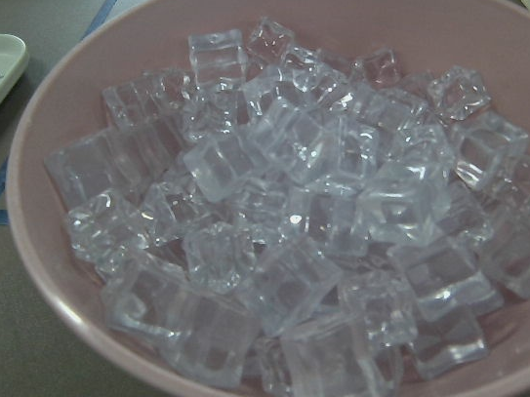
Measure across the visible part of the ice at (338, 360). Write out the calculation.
True size ≈ 2.4 cm
Edge pixels: (289, 372), (369, 353)
Apparent size = sqrt((369 - 289)^2 + (372 - 353)^2) = 82 px
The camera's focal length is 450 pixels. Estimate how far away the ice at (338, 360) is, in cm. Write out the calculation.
Distance = focal length * true size / apparent size = 450 * 2.4 / 82 = 13.2 cm
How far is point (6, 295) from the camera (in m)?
0.212
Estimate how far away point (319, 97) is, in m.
0.207
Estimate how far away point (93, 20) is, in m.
0.382
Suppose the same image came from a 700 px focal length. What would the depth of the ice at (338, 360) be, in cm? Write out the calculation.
Distance = focal length * true size / apparent size = 700 * 2.4 / 82 = 20.5 cm
